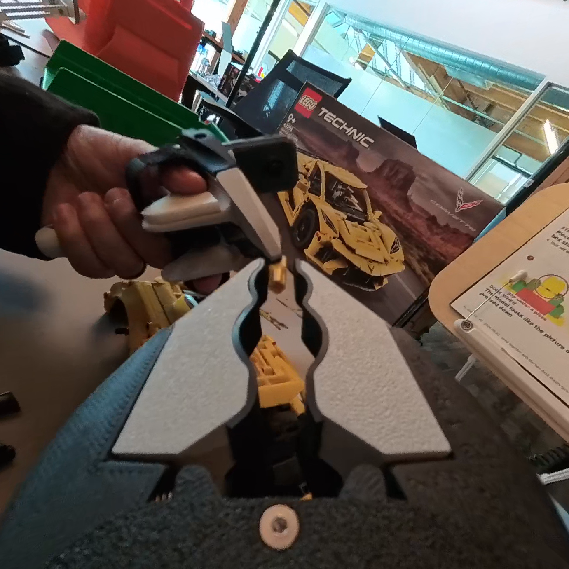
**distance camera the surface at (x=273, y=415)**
The camera is 9.3 in from the surface at (x=273, y=415).

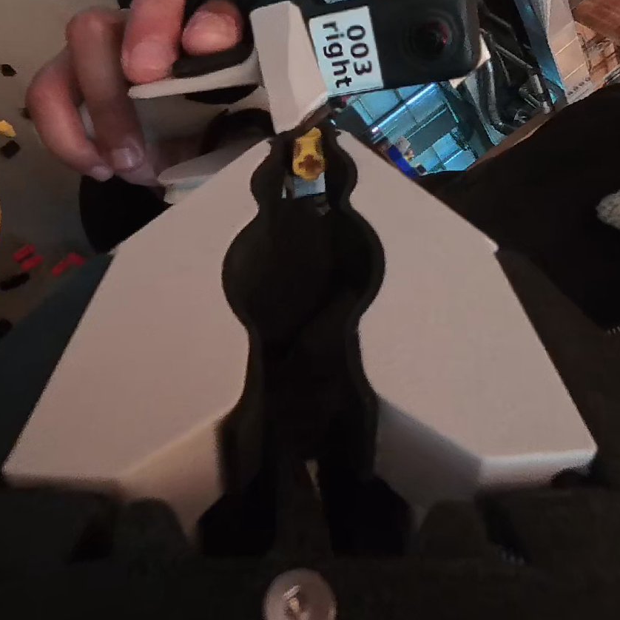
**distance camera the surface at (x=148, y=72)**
The camera is 6.9 in from the surface at (x=148, y=72).

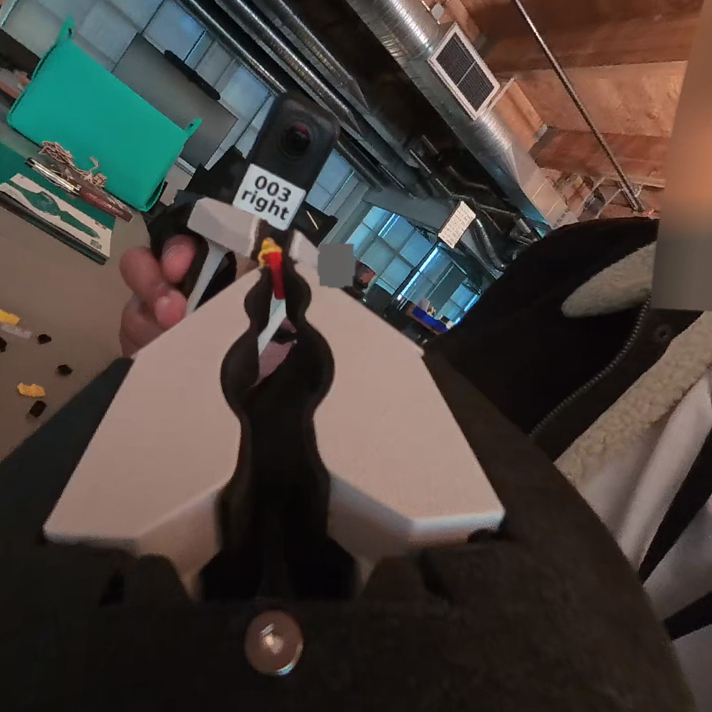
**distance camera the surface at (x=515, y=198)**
The camera is 193.2 in from the surface at (x=515, y=198).

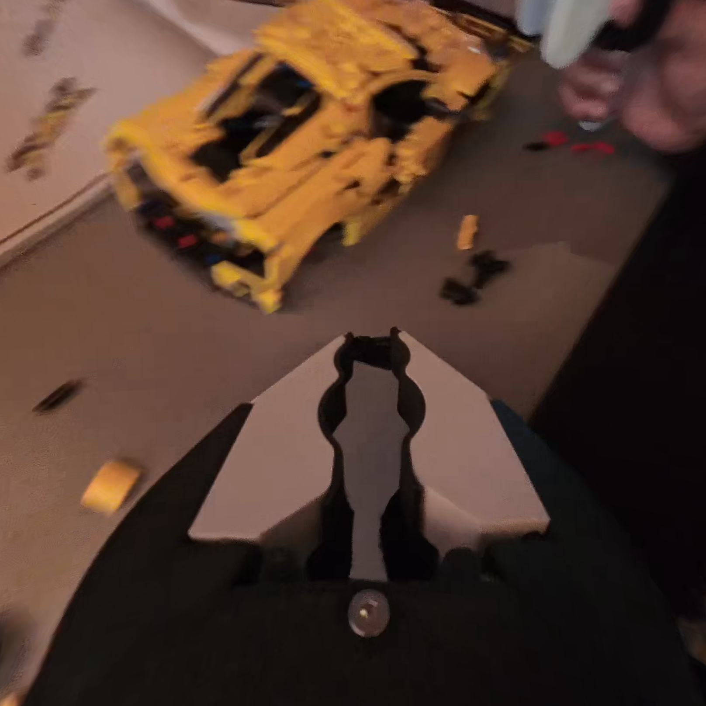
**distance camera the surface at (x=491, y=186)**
The camera is 10.2 in from the surface at (x=491, y=186).

